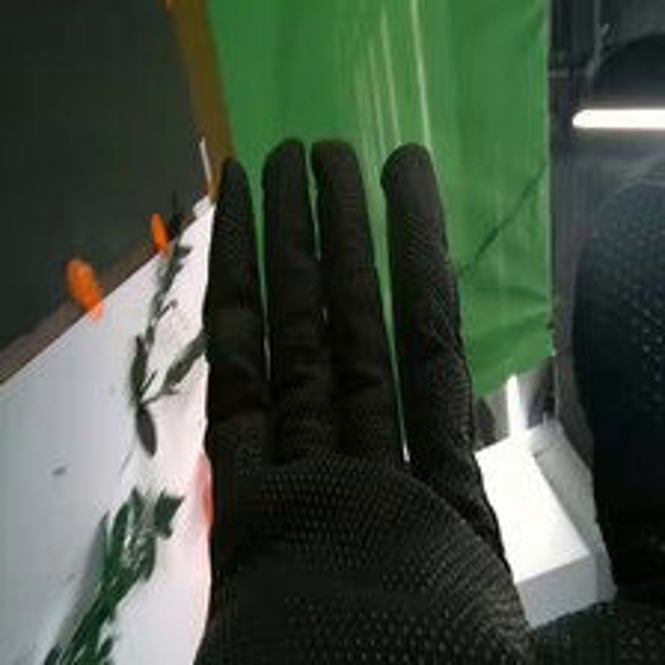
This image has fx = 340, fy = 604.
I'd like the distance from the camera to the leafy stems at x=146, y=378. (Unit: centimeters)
about 23.5 cm
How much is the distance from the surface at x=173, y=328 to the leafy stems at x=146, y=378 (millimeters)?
about 42 mm
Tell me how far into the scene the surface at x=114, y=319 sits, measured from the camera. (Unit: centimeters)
about 21.6 cm
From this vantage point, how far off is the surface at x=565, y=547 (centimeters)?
about 281.9 cm
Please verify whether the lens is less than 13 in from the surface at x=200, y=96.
no
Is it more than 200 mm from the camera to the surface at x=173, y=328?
yes
